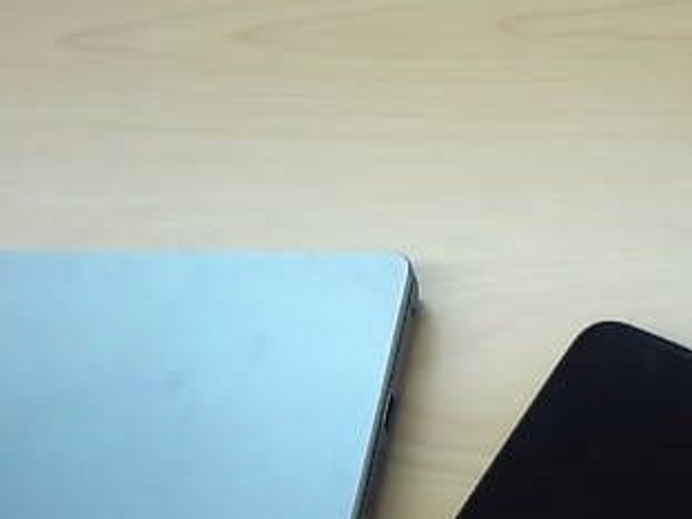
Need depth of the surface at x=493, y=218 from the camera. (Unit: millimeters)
About 415 millimeters

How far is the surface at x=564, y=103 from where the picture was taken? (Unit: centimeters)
About 44.3 centimeters

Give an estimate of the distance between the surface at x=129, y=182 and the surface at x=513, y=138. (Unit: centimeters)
About 18.0 centimeters

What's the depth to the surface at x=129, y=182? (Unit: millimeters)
About 492 millimeters

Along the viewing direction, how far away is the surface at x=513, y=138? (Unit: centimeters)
About 44.0 centimeters

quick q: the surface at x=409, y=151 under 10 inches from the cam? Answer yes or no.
No

